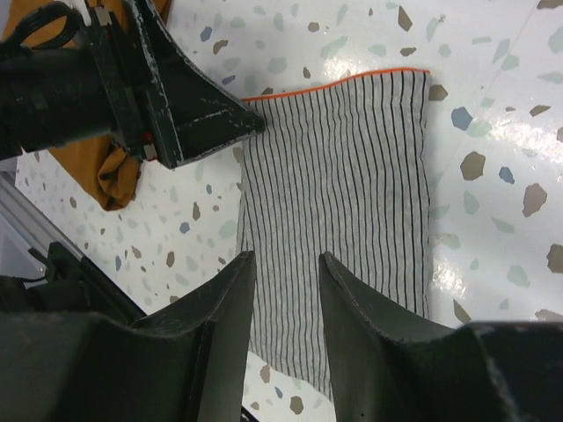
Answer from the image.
- The striped fabric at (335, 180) sideways from the fingers: how far? Spell it out.
- right four centimetres
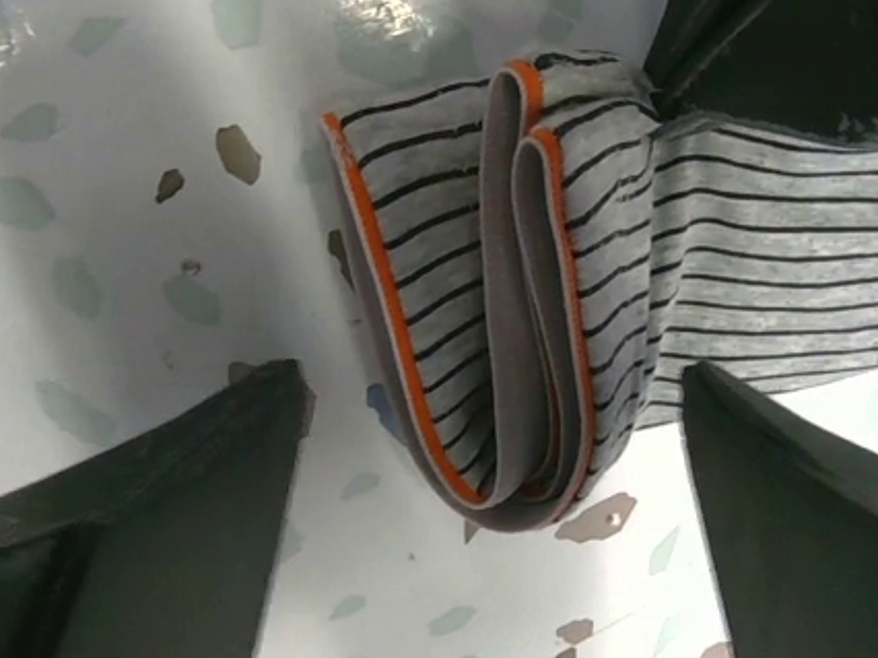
- The striped underwear sideways from the fingers: how far? Spell it out.
- right one centimetre
